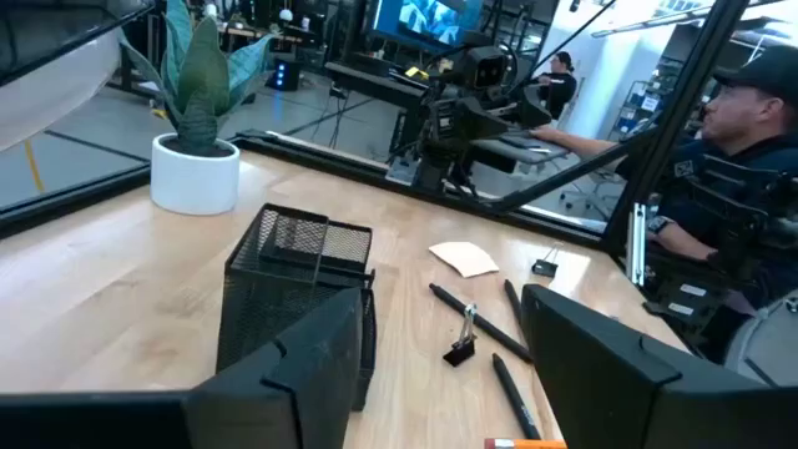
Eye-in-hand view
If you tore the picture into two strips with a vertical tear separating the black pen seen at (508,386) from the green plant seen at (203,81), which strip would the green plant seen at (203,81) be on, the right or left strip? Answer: left
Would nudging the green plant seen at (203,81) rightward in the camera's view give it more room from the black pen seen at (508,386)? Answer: no
